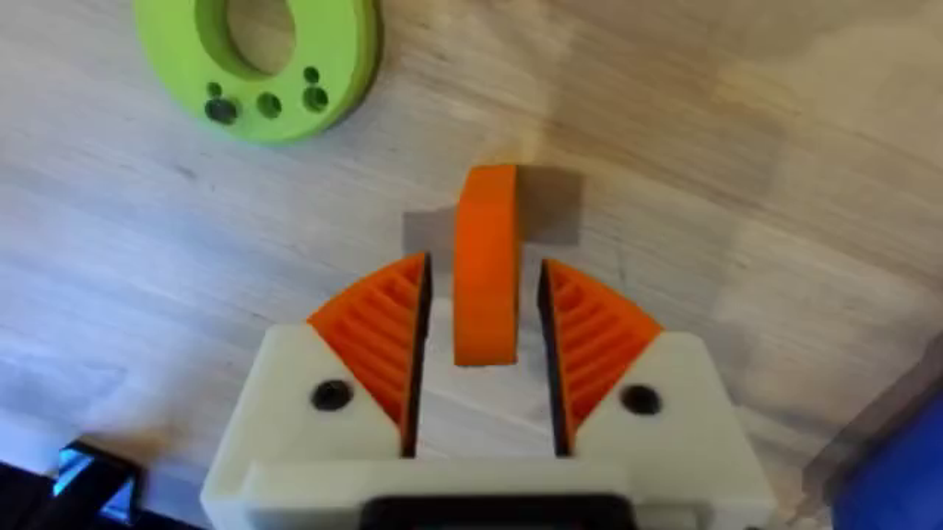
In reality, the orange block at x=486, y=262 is 2.0 cm wide.
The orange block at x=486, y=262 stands 8.9 cm high.
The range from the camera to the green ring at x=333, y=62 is 20.1 cm.
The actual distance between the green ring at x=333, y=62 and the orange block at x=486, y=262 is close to 10.1 cm.
